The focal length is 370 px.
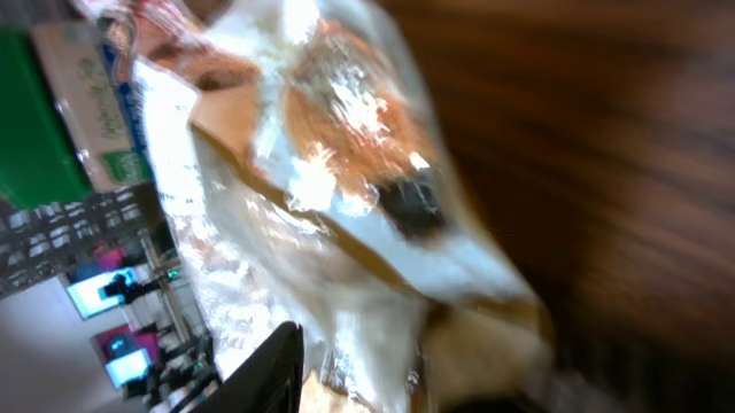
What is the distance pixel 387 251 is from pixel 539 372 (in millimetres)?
38

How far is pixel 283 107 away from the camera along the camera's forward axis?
0.323 ft

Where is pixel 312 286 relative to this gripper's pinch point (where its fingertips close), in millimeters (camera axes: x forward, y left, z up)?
(9, 14, 12)

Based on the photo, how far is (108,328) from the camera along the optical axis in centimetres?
261.1

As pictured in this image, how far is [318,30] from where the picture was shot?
3.43 inches

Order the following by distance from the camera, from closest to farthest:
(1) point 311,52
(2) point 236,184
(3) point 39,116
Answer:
(1) point 311,52
(2) point 236,184
(3) point 39,116

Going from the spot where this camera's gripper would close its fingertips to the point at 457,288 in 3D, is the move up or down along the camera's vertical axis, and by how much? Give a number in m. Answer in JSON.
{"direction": "up", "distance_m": 0.017}

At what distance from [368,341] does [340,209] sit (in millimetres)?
34

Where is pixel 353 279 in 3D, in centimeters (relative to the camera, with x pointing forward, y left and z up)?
(9.6, 0.3, -1.9)

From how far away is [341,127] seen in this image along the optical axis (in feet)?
0.288

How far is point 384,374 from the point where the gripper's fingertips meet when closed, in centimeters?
0.9

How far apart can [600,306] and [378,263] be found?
46 mm

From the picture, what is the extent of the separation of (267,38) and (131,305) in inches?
112.10

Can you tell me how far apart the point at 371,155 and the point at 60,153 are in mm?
140

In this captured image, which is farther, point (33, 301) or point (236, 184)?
point (33, 301)

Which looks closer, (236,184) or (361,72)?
(361,72)

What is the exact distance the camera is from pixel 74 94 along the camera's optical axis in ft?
0.483

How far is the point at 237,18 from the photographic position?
107mm

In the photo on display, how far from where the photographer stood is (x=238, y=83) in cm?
11.0

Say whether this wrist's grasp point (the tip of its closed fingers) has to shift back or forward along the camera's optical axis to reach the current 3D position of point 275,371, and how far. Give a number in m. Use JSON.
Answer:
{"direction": "back", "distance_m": 0.026}

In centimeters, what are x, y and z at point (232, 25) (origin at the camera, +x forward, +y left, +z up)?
(10.9, 3.9, 5.3)

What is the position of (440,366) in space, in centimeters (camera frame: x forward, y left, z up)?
(7.2, -1.5, -3.1)

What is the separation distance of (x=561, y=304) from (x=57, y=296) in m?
3.308

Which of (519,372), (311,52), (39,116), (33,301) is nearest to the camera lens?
(519,372)

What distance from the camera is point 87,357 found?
258.1 centimetres

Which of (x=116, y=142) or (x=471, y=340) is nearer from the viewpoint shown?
(x=471, y=340)

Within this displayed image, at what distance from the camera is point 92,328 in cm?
259.4
